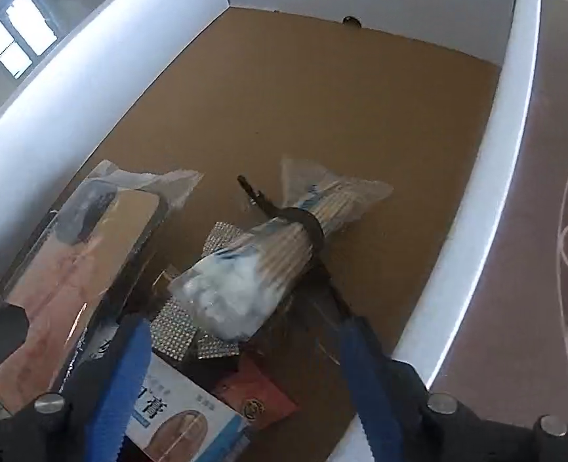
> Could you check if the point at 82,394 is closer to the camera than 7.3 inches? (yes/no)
Yes
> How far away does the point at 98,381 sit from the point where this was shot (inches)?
3.3 inches
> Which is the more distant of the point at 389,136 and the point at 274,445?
The point at 389,136
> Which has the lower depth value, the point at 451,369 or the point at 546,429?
The point at 546,429
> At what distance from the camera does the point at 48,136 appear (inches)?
10.3 inches
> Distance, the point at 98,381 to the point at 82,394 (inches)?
0.2 inches
